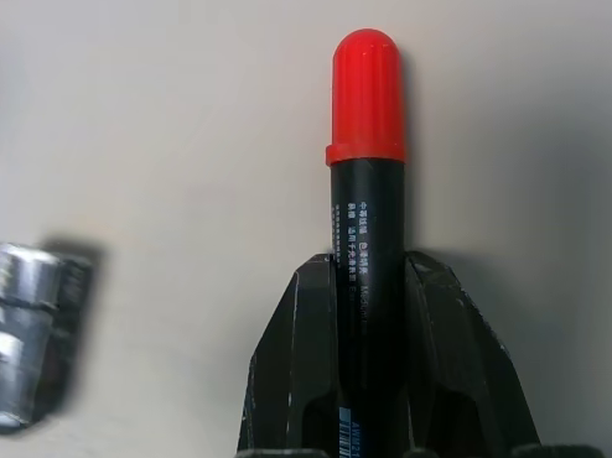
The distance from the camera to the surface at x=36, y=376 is 116 mm.
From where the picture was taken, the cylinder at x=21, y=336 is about 115 mm away.
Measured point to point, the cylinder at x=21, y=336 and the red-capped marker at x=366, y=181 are 87 mm apart.
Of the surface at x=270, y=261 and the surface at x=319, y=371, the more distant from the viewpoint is the surface at x=270, y=261.
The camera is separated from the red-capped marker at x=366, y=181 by 110 mm.
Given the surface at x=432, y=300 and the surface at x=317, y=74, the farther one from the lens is the surface at x=317, y=74.
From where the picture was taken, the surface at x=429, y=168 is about 121 mm away.
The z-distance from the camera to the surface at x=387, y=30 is 126 mm.
